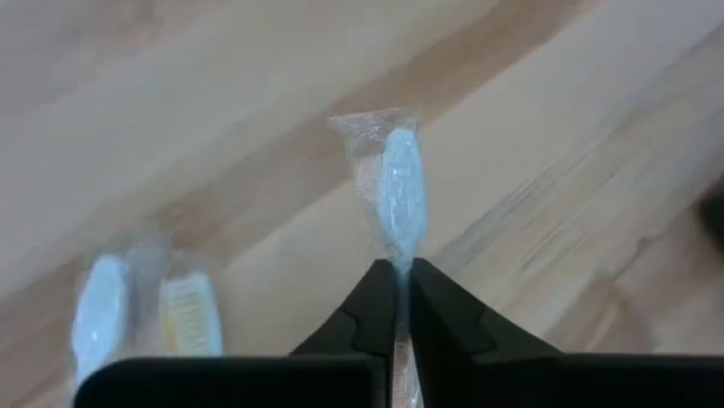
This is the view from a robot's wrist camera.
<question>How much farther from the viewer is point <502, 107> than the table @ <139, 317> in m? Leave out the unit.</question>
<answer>0.033</answer>
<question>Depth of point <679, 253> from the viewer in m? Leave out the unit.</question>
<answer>0.162</answer>
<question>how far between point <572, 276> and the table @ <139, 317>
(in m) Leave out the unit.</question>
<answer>0.162</answer>
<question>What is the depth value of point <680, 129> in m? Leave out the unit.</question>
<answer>0.174</answer>
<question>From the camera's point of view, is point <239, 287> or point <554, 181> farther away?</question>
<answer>point <554, 181></answer>
